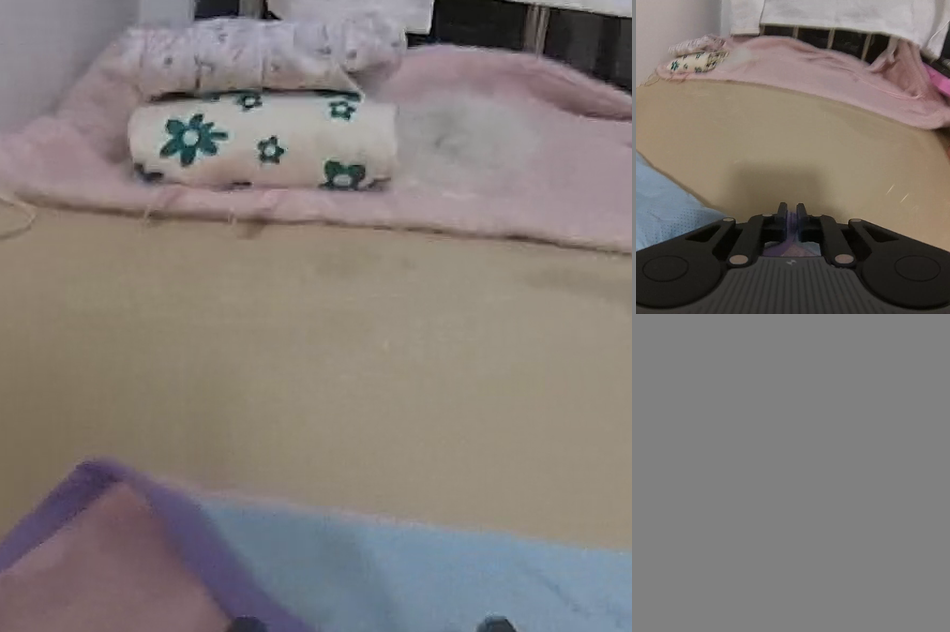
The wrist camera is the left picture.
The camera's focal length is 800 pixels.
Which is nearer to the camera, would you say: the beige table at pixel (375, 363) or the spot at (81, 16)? the beige table at pixel (375, 363)
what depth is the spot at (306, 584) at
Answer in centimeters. 18.2 cm
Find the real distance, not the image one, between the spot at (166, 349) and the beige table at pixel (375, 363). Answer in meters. 0.078 m
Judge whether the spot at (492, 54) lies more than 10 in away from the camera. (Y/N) Y
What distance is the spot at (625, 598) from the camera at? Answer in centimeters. 17.1 cm
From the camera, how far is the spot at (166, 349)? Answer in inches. 11.6 in
